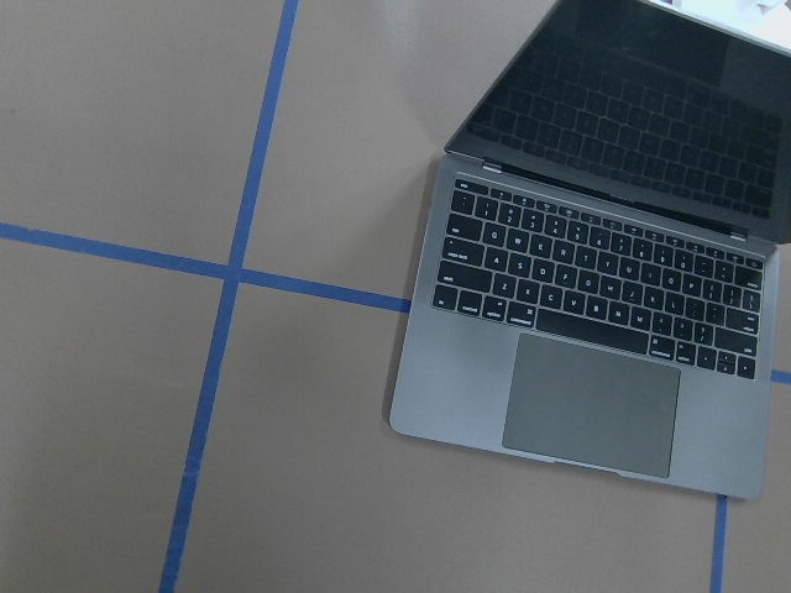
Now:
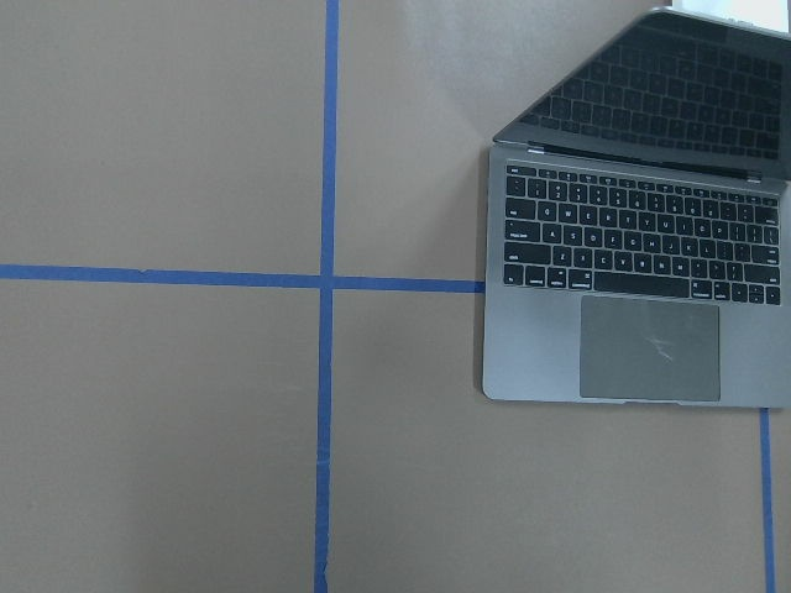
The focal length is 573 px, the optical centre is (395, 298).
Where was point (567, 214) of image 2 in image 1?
[517, 241]
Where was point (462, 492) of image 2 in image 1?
[348, 535]
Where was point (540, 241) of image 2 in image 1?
[481, 266]
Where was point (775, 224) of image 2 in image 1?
[758, 288]
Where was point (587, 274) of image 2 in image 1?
[530, 310]
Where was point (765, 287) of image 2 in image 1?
[738, 356]
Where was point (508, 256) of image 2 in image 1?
[442, 276]
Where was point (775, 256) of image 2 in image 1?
[753, 324]
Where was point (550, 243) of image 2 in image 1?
[492, 270]
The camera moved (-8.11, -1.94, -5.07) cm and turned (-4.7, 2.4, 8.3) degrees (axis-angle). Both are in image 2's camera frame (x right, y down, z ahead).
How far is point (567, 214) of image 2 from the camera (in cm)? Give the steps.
Match in image 1: (517, 241)
Lens distortion: small
With the camera's turn undone = (517, 241) rotated by (4.7, -2.4, -8.3) degrees = (481, 178)
Shift in x = 481 - 567 = -86 px
Pixels from centre = 481 - 395 = 86 px
Depth = (focal length * move right - pixels from centre * move ahead) / shift = (573 * (-8.11) - 86 * (-5.07)) / (-86) = (-4647.03 - (-436.02)) / (-86) = -4211.01 / (-86) = 49.0 cm
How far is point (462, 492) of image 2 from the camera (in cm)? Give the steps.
Match in image 1: (348, 535)
Lens distortion: small
With the camera's turn undone = (348, 535) rotated by (4.7, -2.4, -8.3) degrees = (356, 488)
Shift in x = 356 - 462 = -106 px
Pixels from centre = 356 - 395 = -39 px
Depth = (focal length * move right - pixels from centre * move ahead) / shift = (573 * (-8.11) - (-39) * (-5.07)) / (-106) = (-4647.03 - 197.73) / (-106) = -4844.76 / (-106) = 45.7 cm
